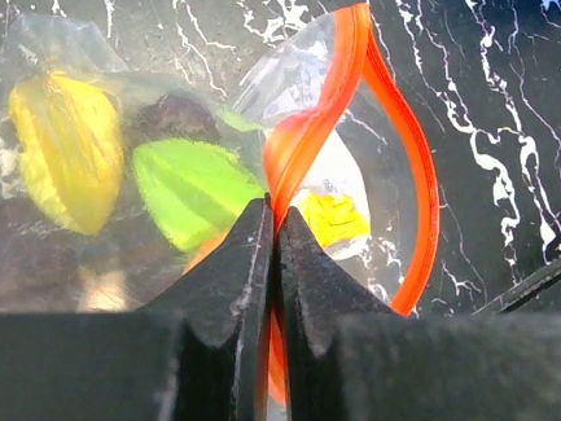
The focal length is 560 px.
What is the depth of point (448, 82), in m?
0.460
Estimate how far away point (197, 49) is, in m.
0.389
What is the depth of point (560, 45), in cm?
50.5
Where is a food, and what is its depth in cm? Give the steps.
Position in the image: (68, 149)
Edge pixels: (57, 70), (85, 234)
Apparent span = sqrt((85 - 57)**2 + (234 - 70)**2) = 166 px
Physical span ~ 10.5 cm
Distance = focal length * physical span / apparent span = 560 * 10.5 / 166 = 35.4 cm
